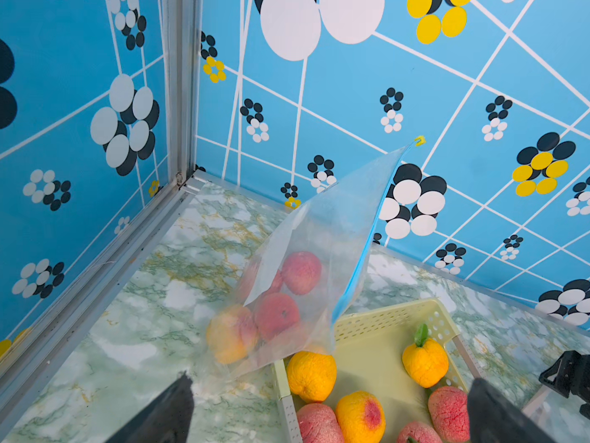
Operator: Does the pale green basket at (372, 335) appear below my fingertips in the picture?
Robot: no
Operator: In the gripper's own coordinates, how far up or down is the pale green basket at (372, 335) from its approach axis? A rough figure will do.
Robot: 11 inches down
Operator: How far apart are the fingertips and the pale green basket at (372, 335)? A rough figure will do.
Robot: 16 inches
